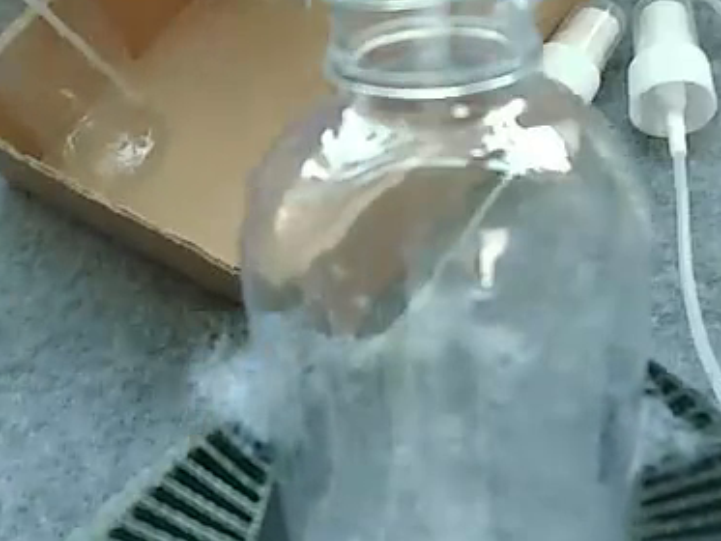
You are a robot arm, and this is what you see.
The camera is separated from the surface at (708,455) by 10.1 cm.
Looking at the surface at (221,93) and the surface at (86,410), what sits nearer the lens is the surface at (86,410).
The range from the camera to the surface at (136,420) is 24.2 cm.
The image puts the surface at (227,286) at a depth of 23.7 cm.
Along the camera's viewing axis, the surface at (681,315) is 21.7 cm out.
